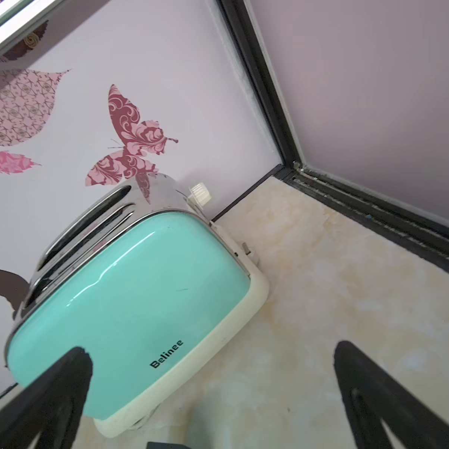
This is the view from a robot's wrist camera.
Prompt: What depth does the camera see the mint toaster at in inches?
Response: Approx. 10.2 inches.

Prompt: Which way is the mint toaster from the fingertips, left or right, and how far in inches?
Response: Left by 3.2 inches.

